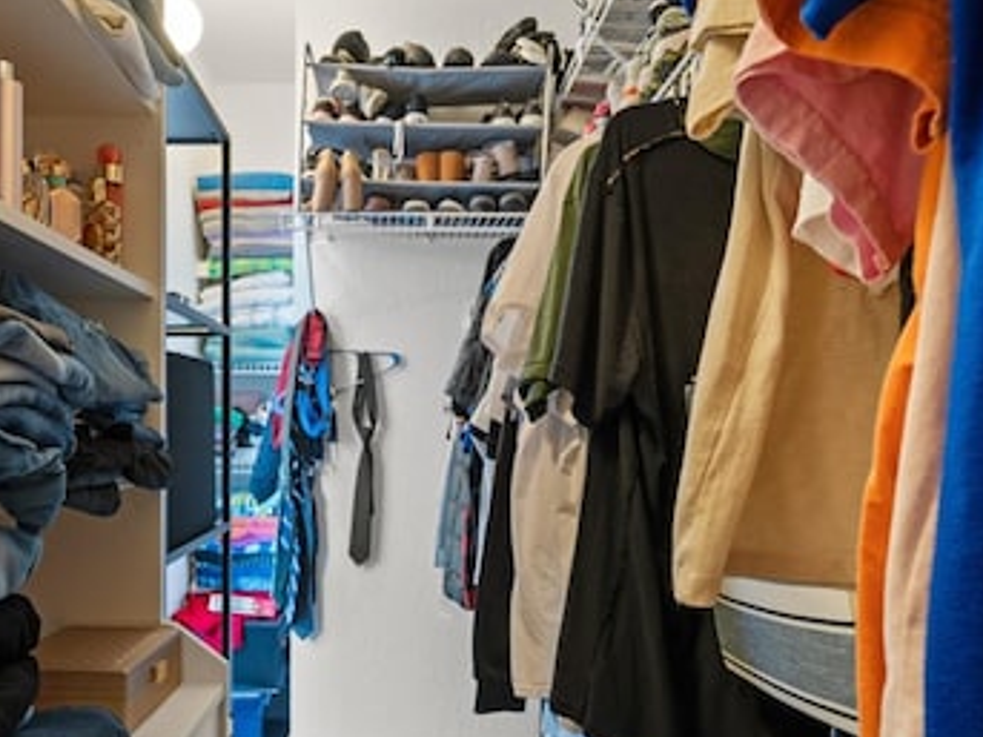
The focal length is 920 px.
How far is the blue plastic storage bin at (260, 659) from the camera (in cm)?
346.5
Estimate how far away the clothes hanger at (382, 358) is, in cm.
296.3
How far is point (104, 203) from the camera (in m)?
1.331
